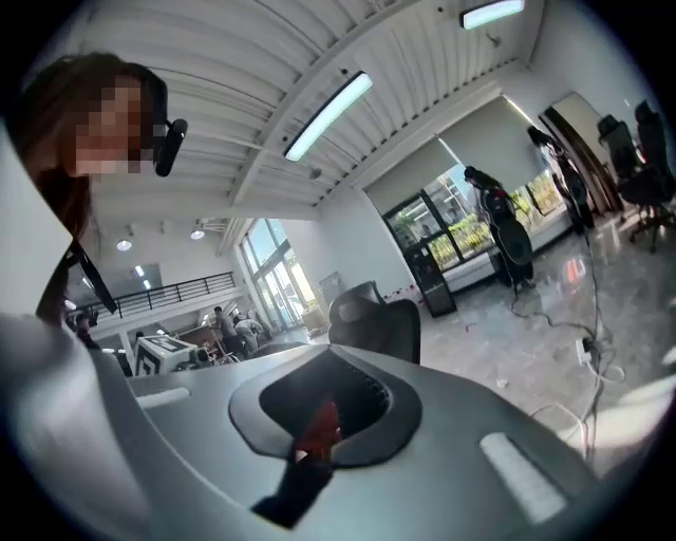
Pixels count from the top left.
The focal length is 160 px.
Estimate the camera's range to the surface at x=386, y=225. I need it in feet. approximately 10.0 feet
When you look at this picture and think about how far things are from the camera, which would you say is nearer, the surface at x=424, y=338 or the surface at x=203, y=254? the surface at x=424, y=338
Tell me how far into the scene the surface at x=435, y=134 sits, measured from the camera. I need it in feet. approximately 6.9 feet
